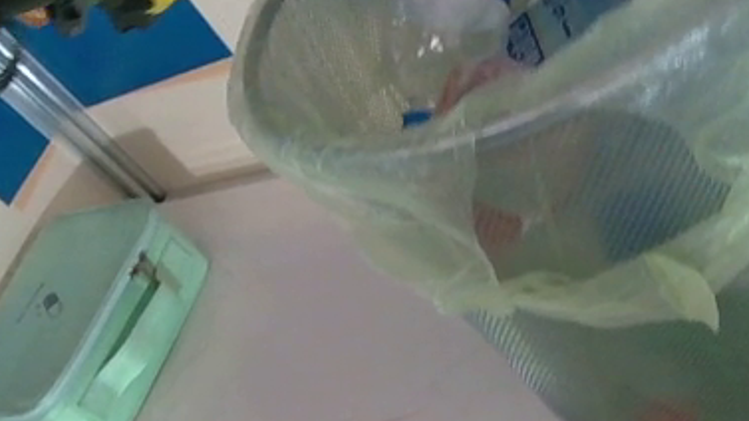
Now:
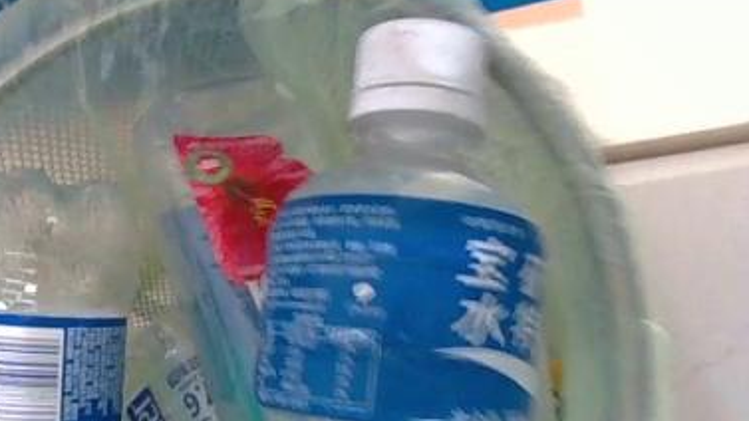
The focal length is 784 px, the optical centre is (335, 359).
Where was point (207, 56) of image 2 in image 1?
out of view
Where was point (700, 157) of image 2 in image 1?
out of view
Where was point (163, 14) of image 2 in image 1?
out of view
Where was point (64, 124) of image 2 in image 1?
out of view
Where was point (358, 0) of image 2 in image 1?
out of view
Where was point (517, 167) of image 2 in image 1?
out of view
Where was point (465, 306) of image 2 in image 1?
out of view
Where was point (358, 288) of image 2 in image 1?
out of view
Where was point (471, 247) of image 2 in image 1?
out of view
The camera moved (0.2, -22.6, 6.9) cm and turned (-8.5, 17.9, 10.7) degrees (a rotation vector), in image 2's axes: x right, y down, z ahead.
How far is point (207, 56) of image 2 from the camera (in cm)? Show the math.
Match in image 1: out of view, so can't triangulate
Depth by eye: about 25.7 cm
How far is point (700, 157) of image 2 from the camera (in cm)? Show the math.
Match in image 1: out of view, so can't triangulate
Depth by eye: about 45.6 cm
